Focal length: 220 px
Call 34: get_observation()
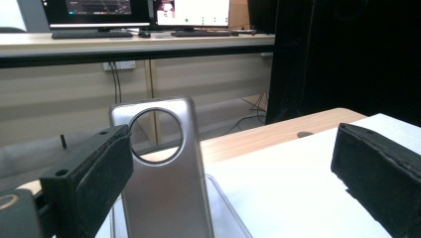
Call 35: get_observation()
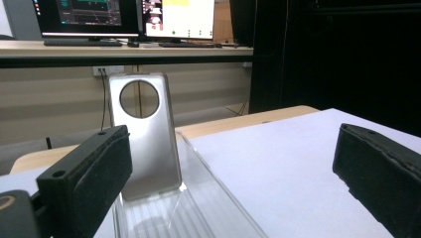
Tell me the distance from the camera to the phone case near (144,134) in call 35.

Around 0.29 m

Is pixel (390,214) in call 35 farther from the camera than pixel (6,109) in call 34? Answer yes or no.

No

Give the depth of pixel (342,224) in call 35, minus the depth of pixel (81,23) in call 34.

-1.07 m

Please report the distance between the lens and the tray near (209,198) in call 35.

Around 0.24 m

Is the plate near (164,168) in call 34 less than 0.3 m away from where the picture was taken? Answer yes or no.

Yes

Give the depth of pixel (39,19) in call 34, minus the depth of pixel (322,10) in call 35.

1.65 m

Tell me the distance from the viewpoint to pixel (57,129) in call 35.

Around 1.25 m

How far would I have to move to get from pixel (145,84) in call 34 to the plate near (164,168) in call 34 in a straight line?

Around 1.25 m

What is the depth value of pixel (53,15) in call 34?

Around 1.25 m

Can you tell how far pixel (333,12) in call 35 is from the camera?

Around 1.30 m

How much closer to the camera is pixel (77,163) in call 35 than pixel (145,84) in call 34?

1.30 m

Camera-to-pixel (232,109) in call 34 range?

Around 2.24 m

